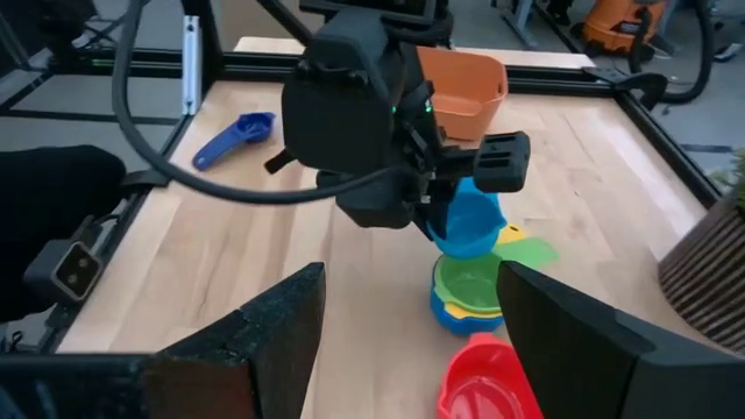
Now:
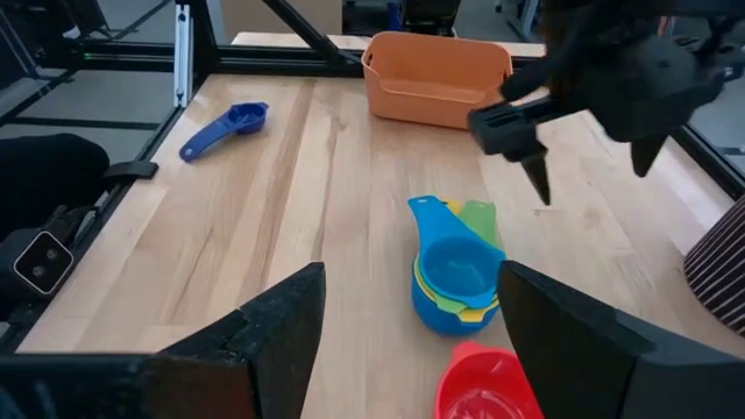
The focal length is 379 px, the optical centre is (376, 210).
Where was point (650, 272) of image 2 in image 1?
[628, 278]
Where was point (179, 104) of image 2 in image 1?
[188, 111]
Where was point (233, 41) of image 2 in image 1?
[236, 47]
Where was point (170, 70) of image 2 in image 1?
[178, 77]
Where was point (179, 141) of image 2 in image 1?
[191, 150]
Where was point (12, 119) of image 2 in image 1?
[6, 111]
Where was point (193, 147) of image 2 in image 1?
[205, 156]
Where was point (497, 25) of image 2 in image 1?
[493, 19]
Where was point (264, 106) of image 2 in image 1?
[271, 116]
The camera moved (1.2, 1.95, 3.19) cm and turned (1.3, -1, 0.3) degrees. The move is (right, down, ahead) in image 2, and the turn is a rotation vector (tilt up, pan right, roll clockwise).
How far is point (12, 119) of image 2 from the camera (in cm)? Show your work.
Match in image 1: (6, 111)
Lens distortion: small
Without the rotation = (6, 111) rotated by (-1.3, 1, -0.3) degrees = (20, 124)
Disparity in x = 20 - 12 = 8 px, too small to triangulate
Depth by eye ≈ 204.3 cm
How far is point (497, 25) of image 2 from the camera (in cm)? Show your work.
Match in image 1: (493, 19)
Lens distortion: small
Without the rotation = (493, 19) rotated by (-1.3, 1, -0.3) degrees = (498, 28)
Disparity in y = 28 - 25 = 3 px, too small to triangulate
Depth by eye ≈ 290.5 cm
